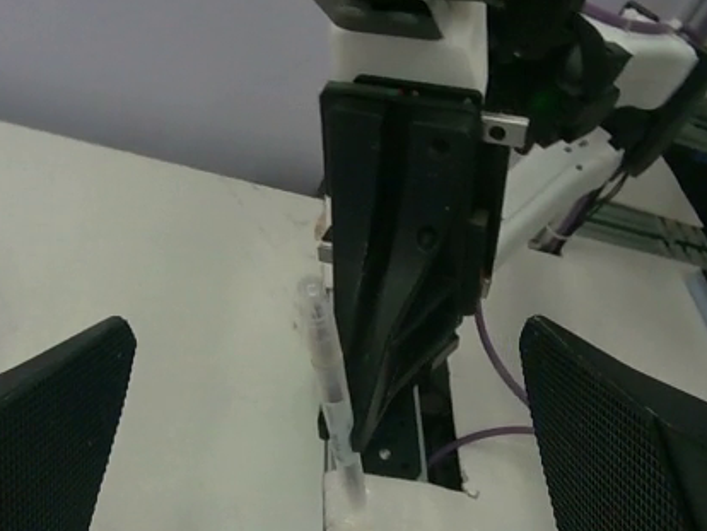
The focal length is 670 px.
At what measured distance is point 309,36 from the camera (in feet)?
2.30

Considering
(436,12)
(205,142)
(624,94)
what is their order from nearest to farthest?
(436,12) < (624,94) < (205,142)

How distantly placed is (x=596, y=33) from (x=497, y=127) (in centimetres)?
13.8

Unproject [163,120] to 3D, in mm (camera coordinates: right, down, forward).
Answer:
(-221, -168, 767)

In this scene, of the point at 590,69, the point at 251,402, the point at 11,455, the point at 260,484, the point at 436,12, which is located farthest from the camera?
the point at 251,402

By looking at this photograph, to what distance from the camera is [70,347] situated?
0.12 m

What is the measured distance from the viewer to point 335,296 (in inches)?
9.67

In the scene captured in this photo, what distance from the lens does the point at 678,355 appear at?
2.664 ft

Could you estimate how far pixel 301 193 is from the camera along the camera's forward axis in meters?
0.84

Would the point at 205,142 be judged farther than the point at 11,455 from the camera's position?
Yes

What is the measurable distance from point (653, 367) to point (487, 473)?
0.30 meters

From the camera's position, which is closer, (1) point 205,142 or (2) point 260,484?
(2) point 260,484

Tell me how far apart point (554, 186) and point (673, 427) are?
1.582 feet

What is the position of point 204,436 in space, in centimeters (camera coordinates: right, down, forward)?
(-12.0, 13.7, 53.7)

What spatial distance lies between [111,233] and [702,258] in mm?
844

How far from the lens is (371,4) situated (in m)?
0.21

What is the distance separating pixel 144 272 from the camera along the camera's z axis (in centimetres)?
63.4

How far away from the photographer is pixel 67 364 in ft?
0.39

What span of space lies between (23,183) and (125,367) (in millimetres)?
595

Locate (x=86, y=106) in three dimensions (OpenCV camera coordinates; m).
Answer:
(-0.305, -0.181, 0.752)

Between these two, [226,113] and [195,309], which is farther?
[226,113]

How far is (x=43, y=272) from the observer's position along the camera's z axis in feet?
1.96

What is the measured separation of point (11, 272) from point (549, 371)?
571 mm
